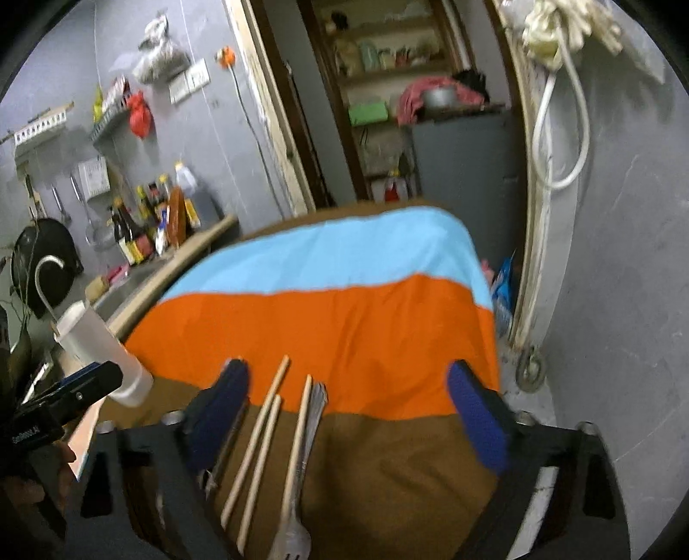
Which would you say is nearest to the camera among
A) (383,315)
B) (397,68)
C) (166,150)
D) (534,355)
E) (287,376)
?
(287,376)

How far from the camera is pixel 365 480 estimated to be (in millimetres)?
136

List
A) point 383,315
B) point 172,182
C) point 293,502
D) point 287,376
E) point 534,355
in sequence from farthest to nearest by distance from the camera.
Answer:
1. point 534,355
2. point 172,182
3. point 383,315
4. point 287,376
5. point 293,502

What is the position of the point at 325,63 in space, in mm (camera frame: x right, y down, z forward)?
(-140, -1552, 1307)

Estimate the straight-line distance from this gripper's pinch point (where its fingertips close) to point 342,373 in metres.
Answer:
0.09

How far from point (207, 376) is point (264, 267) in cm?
19.4

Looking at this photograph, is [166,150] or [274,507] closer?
[274,507]

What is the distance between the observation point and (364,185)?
1868 mm

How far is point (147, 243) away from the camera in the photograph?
0.73m

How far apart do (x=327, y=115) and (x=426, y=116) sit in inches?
34.45

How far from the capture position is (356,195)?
1.92 m

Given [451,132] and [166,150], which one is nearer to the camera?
[166,150]

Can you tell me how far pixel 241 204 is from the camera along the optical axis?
78.1cm

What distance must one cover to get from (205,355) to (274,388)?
0.393 feet

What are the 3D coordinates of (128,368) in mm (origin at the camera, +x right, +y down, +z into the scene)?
(-263, 94, 229)

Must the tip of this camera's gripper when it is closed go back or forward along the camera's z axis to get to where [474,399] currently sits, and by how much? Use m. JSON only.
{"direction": "back", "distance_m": 0.046}

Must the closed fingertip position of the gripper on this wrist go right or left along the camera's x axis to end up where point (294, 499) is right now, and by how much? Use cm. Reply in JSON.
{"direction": "left", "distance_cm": 3.3}

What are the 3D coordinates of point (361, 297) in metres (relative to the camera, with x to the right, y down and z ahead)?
(0.017, 0.007, 0.283)

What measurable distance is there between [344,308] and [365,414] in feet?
0.40

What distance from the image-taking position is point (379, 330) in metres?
0.24

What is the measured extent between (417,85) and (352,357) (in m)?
1.65

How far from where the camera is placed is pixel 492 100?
3.337ft

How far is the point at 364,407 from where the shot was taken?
0.18 meters

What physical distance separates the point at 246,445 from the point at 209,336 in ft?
0.55

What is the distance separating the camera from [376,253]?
0.33 meters

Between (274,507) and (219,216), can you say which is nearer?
(274,507)

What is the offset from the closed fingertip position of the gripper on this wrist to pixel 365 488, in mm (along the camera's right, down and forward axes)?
(11, 87, 2)
